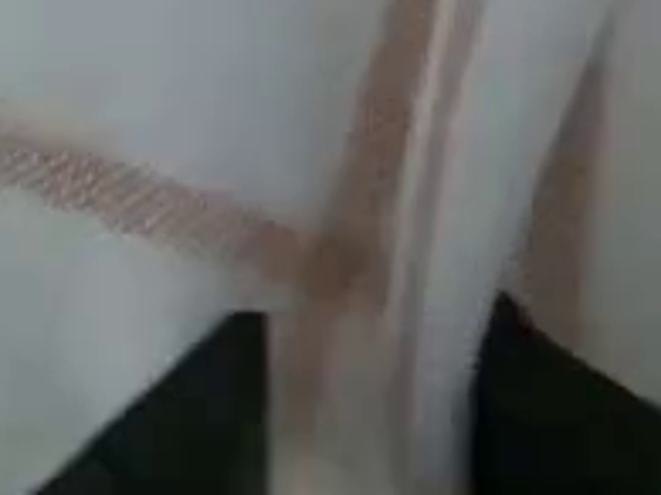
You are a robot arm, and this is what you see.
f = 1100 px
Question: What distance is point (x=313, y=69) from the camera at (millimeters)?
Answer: Roughly 124 mm.

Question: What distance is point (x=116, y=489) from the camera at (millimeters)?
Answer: Roughly 68 mm.

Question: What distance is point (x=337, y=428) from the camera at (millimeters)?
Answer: Roughly 125 mm.

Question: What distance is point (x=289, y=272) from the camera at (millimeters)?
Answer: Roughly 125 mm.

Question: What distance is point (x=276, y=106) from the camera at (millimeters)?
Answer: Roughly 125 mm.

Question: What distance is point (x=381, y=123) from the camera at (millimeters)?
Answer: Roughly 124 mm.

